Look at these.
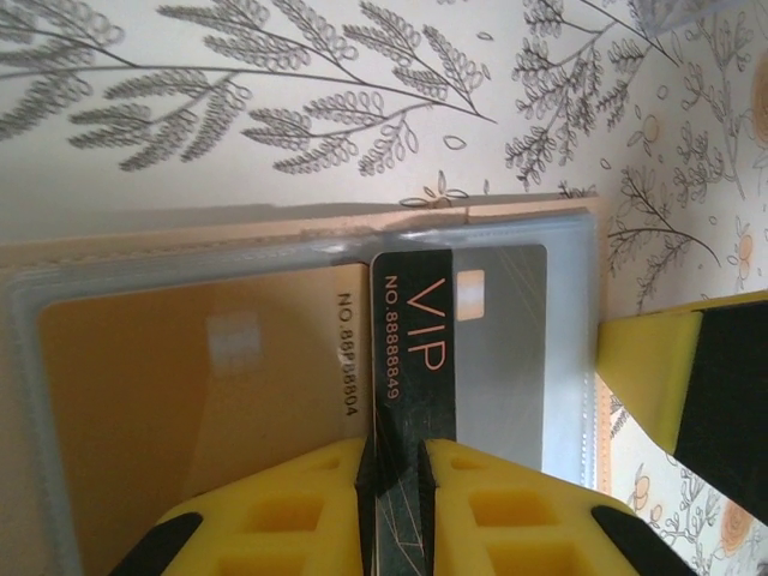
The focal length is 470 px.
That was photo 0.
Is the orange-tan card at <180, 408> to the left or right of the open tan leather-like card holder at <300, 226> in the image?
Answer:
left
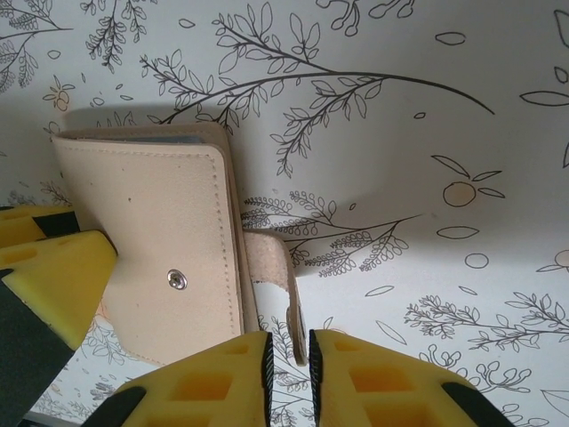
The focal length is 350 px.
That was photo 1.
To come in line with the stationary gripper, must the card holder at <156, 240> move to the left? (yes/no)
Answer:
no
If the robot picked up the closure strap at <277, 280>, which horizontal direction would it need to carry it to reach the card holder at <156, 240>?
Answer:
left
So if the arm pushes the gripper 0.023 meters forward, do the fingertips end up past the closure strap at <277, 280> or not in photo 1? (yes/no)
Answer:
no
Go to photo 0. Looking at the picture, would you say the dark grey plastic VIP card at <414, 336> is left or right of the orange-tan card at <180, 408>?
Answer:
right
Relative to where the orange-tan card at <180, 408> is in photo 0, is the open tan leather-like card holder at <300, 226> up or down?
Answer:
up
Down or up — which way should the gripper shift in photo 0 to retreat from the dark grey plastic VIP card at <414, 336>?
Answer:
down
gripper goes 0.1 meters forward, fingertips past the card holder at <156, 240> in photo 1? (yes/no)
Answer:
yes
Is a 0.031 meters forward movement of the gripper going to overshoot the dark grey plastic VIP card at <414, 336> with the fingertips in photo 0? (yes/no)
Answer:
yes
